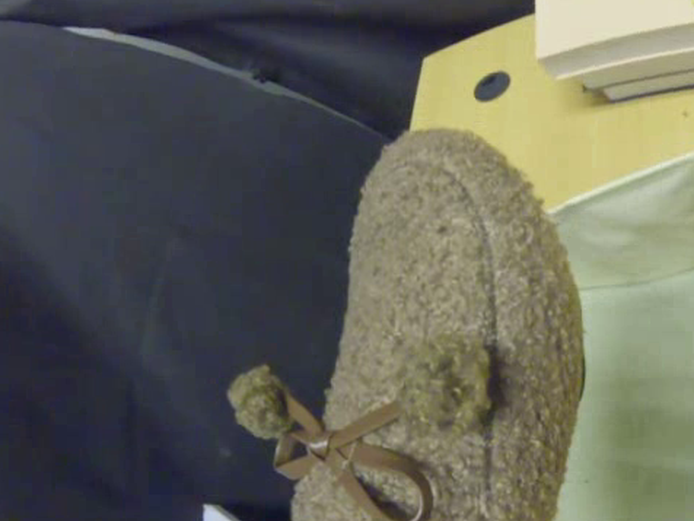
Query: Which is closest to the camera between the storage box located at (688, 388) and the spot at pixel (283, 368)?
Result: That would be the storage box located at (688, 388).
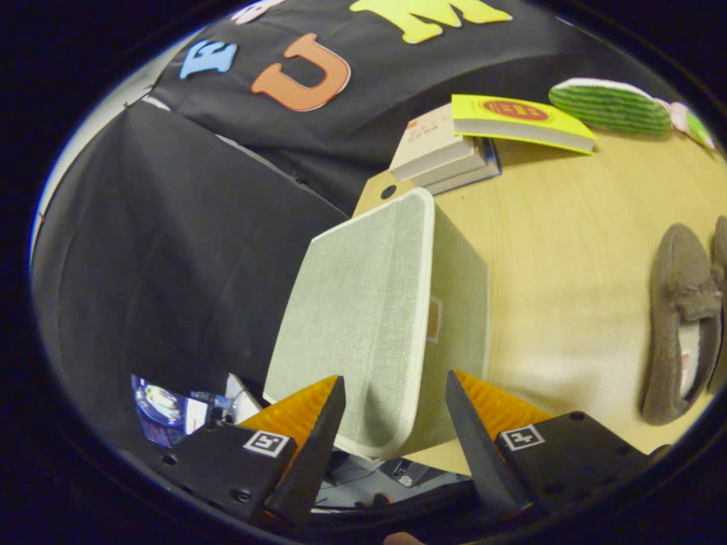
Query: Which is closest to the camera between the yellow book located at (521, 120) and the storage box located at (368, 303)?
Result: That would be the storage box.
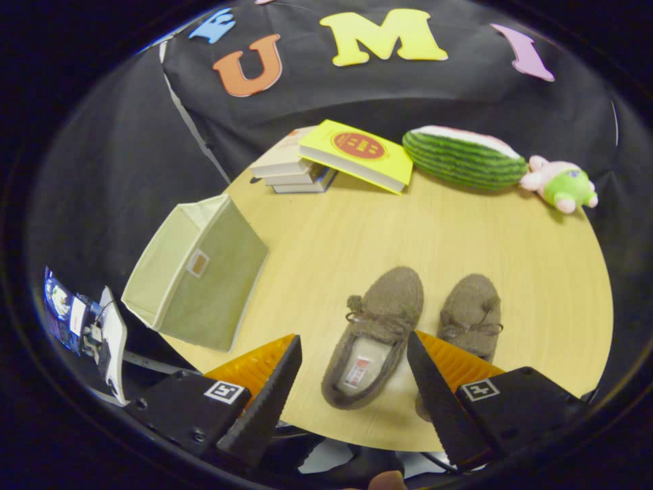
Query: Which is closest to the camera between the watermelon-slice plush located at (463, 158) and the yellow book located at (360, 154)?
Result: That would be the watermelon-slice plush.
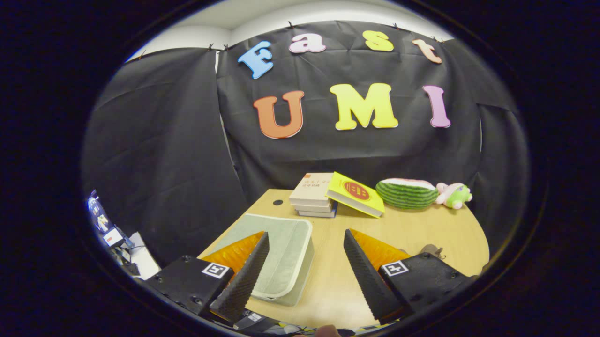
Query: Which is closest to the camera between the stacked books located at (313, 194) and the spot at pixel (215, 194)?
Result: That would be the stacked books located at (313, 194).
